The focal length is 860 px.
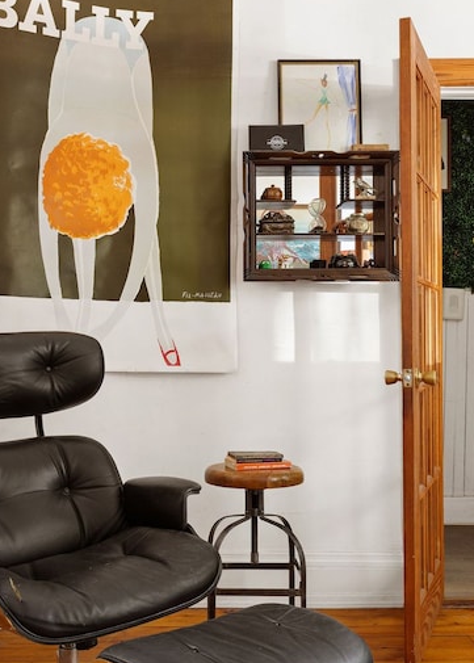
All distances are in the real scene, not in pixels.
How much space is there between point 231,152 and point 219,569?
1.74m

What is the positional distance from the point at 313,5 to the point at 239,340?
1380 millimetres

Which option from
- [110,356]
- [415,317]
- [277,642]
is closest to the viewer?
[277,642]

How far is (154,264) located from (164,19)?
98 centimetres

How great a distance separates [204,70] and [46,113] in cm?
65

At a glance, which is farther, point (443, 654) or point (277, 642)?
point (443, 654)

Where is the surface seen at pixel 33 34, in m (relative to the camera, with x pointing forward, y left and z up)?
(3.31, 0.79, 1.16)

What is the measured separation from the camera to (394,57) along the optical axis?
3.52 m

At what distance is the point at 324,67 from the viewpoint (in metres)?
3.46

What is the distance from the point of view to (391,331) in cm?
352

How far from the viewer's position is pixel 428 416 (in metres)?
3.18

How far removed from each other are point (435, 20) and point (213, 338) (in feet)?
5.13

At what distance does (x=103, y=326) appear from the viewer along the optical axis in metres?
3.36

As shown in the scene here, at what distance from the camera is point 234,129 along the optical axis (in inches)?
137

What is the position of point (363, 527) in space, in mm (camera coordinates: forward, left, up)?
(3509, -508, -794)

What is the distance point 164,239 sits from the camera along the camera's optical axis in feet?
11.1

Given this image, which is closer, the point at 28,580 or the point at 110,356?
the point at 28,580

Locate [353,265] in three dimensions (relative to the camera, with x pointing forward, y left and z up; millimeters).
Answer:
(3372, -451, 255)

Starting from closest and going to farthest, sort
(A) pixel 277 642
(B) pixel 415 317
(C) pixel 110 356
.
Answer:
(A) pixel 277 642 → (B) pixel 415 317 → (C) pixel 110 356

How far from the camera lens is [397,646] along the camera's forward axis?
3.09m

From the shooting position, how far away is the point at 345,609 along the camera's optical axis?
3.48 metres

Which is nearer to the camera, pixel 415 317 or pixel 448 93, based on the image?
pixel 415 317

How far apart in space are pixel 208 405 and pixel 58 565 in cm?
113
